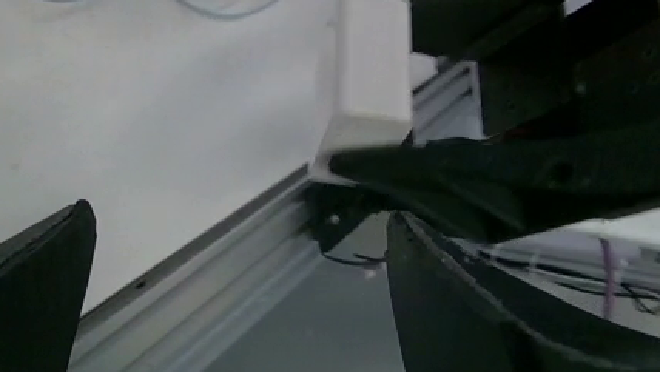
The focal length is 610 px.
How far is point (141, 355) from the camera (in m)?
0.435
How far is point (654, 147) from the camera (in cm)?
17.6
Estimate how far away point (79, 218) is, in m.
0.139
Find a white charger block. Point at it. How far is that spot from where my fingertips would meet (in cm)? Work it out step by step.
Where the fingertips would meet: at (239, 221), depth ~ 14.9 cm
White charger block: at (363, 68), depth ~ 21.5 cm
Ahead = object depth - fingertip depth = 21.5 - 14.9 = 6.6 cm
Right of the fingertips ~ 4.1 cm
Down from the fingertips ~ -4.6 cm
Straight-line distance = sqrt(ahead**2 + right**2 + down**2) = sqrt(6.6**2 + 4.1**2 + (-4.6)**2) = 9.0 cm
